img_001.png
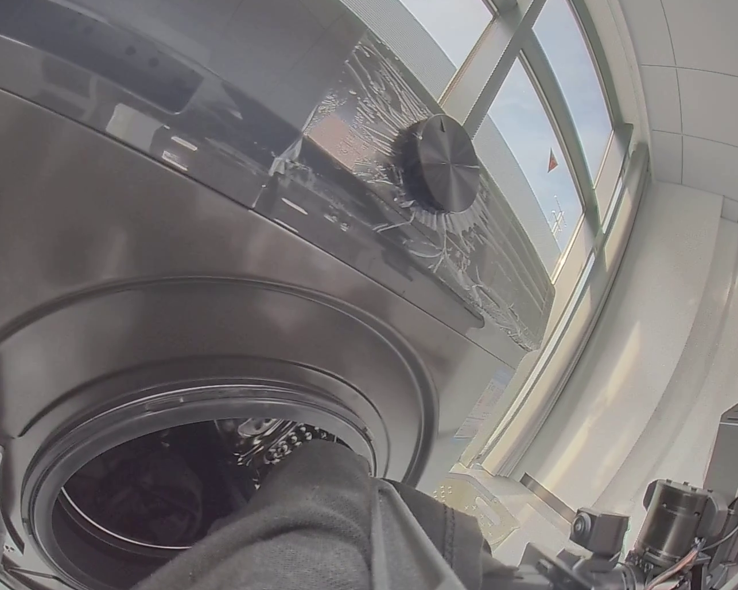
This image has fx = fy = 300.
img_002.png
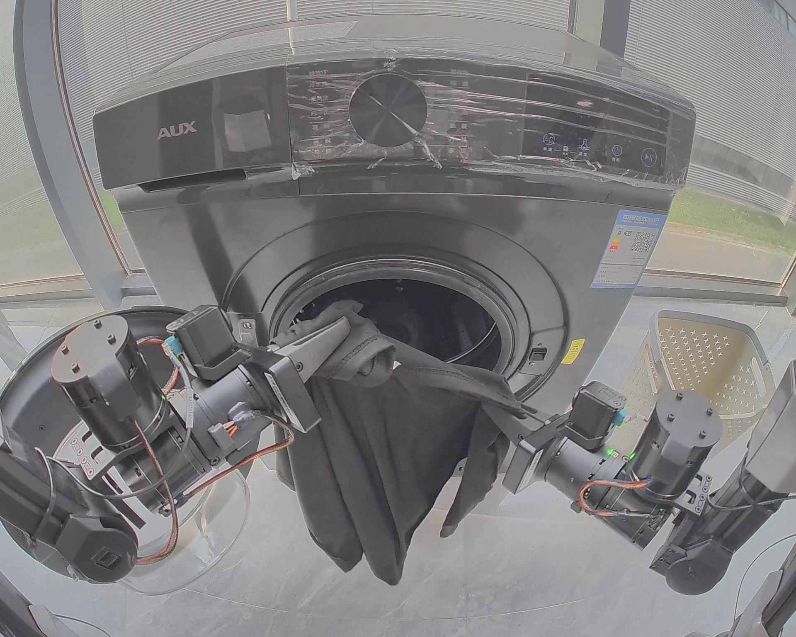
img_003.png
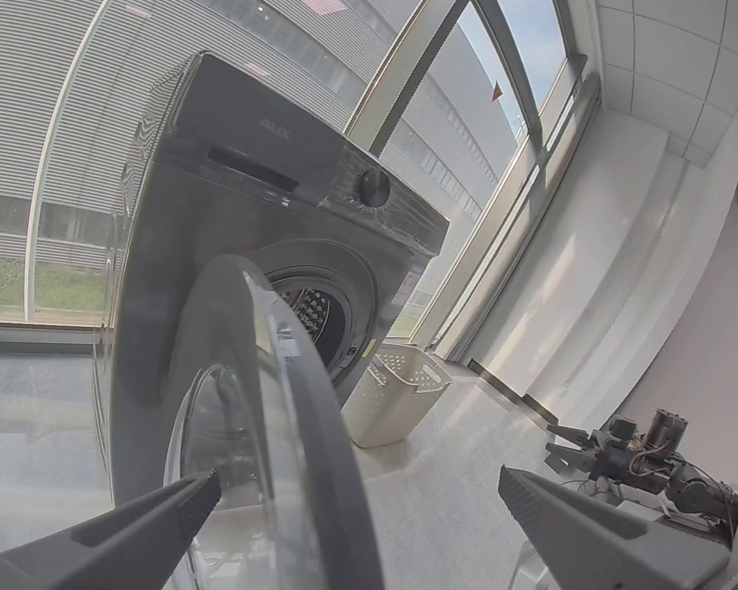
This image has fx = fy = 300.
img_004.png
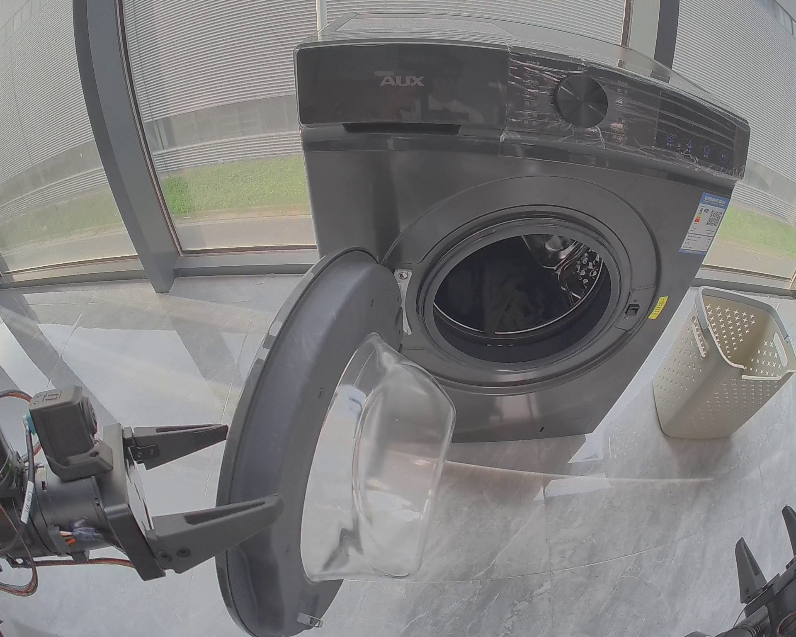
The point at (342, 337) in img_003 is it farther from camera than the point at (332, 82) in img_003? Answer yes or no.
no
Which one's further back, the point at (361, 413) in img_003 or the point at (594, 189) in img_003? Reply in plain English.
Comparing the point at (594, 189) in img_003 and the point at (361, 413) in img_003, the more distant object is the point at (594, 189) in img_003.
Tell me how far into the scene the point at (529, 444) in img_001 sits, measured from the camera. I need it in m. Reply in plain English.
The point at (529, 444) in img_001 has a depth from the camera of 1.987 meters.
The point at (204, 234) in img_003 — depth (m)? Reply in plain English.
The distance from the camera to the point at (204, 234) in img_003 is 0.311 meters.
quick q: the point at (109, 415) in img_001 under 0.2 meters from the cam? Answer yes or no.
yes
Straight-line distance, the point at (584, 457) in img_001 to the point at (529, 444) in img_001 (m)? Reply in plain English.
Taking depth into account, the point at (584, 457) in img_001 and the point at (529, 444) in img_001 are 0.442 meters apart.
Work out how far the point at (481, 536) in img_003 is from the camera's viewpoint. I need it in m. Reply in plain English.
The camera sees the point at (481, 536) in img_003 at a depth of 0.854 meters.
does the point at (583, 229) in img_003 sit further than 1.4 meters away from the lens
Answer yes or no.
yes
